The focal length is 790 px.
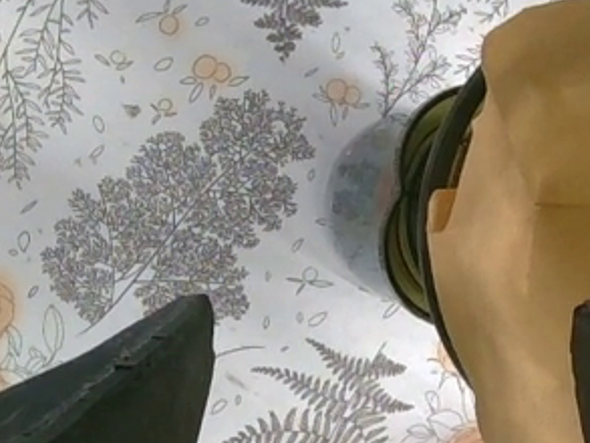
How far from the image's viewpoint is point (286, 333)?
368 millimetres

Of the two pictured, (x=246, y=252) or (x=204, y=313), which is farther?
(x=246, y=252)

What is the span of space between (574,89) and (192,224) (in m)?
0.246

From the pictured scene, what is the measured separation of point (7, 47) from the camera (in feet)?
1.158

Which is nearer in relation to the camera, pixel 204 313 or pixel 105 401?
pixel 105 401

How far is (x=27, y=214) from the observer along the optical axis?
35.6 cm

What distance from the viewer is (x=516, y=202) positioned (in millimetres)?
135

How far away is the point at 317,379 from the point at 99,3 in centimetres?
19.5

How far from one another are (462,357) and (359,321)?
0.224 meters

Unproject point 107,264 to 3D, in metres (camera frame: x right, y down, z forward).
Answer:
(-0.081, 0.019, 0.360)

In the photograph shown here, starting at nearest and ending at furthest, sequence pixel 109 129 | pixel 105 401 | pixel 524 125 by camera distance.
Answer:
pixel 105 401
pixel 524 125
pixel 109 129

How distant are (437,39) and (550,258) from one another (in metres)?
0.249

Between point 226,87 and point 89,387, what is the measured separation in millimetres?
273

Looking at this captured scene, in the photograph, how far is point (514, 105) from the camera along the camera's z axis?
13.6cm

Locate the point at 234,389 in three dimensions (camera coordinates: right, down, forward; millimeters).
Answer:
(-27, 77, 367)

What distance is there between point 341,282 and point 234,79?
10.5 cm

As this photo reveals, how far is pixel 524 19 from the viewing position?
0.143 meters

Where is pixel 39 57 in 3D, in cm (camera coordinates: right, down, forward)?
(-10.9, -7.1, 35.4)

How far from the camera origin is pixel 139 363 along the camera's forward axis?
0.112 meters

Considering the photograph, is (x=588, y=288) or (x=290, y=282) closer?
(x=588, y=288)

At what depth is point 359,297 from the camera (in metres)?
0.369

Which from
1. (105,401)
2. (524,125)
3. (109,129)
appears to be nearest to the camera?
(105,401)

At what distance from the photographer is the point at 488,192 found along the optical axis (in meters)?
0.136
